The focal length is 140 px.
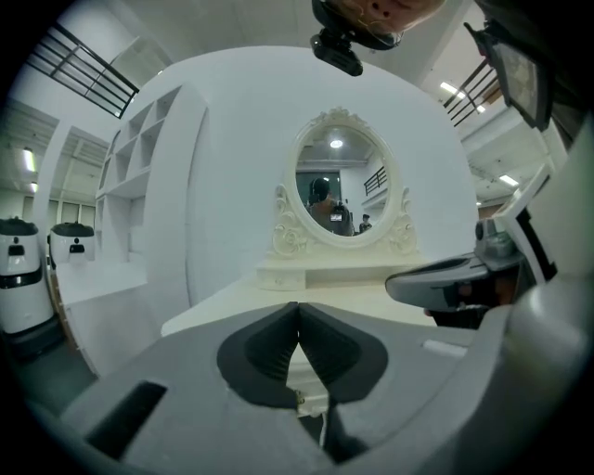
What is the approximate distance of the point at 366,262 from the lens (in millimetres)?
499

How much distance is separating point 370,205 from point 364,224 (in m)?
0.097

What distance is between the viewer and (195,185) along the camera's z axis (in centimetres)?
65.8

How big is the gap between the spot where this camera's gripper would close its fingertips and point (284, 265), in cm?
38.0

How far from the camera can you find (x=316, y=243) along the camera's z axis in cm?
58.1

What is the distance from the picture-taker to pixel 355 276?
0.513 metres

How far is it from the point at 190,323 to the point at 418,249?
88.3cm

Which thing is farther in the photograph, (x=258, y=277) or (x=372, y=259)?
(x=372, y=259)

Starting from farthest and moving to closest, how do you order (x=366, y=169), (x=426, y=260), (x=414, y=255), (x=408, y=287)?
1. (x=366, y=169)
2. (x=414, y=255)
3. (x=426, y=260)
4. (x=408, y=287)

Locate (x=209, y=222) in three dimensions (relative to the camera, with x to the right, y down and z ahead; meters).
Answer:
(-0.451, -0.067, 0.644)

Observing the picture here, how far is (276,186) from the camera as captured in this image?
2.024 feet

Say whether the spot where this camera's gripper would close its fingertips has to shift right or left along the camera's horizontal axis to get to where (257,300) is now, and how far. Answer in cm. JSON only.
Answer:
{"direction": "left", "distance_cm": 13.0}

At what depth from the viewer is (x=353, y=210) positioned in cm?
61.3

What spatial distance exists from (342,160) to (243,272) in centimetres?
71.7

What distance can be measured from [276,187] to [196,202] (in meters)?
0.459

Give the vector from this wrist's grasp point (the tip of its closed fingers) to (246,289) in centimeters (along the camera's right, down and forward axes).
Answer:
(-19.3, 14.3, 35.9)

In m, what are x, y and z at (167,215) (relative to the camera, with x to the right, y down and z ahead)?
(-0.629, -0.095, 0.530)

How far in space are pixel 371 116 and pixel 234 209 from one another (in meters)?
0.904

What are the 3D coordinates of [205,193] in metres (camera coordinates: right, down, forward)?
(-0.490, -0.223, 0.650)

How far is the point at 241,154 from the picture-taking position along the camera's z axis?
0.638 metres

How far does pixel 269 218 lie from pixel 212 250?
0.341 metres

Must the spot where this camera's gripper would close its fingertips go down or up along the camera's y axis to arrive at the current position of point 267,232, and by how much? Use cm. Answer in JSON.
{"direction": "up", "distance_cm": 6.7}

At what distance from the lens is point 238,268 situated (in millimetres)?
626

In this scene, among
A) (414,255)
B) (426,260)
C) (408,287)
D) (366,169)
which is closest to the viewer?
(408,287)

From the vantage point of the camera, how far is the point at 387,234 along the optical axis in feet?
1.842

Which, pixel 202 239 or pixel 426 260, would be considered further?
pixel 202 239

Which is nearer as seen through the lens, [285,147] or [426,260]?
[426,260]
